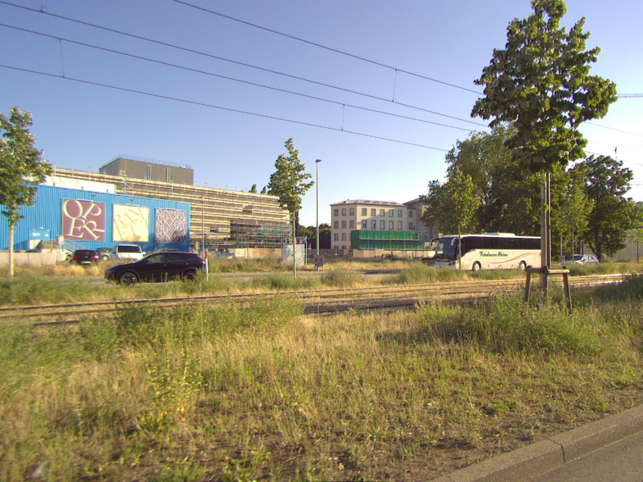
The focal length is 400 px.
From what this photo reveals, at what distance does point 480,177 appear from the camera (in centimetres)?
6378

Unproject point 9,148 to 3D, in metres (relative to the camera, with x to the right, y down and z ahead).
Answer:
(-10.13, -2.90, 13.70)

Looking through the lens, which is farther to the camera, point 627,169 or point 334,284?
point 627,169

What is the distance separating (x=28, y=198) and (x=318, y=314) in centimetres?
1113

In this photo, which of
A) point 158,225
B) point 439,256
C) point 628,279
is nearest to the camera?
point 628,279

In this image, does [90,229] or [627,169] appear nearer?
[90,229]

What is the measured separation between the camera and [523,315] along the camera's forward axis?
6680 mm

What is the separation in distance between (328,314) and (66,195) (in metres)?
47.5

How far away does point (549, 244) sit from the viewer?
46778 millimetres

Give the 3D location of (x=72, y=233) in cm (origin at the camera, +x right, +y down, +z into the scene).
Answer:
(-2772, -77, 4636)

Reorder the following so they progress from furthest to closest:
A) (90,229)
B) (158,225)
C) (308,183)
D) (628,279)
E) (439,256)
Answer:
(158,225) → (90,229) → (439,256) → (308,183) → (628,279)

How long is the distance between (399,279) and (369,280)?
1471mm

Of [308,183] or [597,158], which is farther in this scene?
[597,158]

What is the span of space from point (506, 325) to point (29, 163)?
49.5 ft

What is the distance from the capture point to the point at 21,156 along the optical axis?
13.6m

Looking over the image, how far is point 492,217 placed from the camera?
55.7 metres

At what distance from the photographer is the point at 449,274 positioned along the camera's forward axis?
1863 centimetres

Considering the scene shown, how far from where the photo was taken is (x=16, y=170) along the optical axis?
13333 millimetres

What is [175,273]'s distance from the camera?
15.8 m

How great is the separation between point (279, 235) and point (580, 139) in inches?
1350

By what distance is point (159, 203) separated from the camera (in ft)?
179

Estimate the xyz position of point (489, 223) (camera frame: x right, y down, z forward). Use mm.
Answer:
(27632, -2849, 63263)

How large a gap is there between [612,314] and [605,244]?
205ft
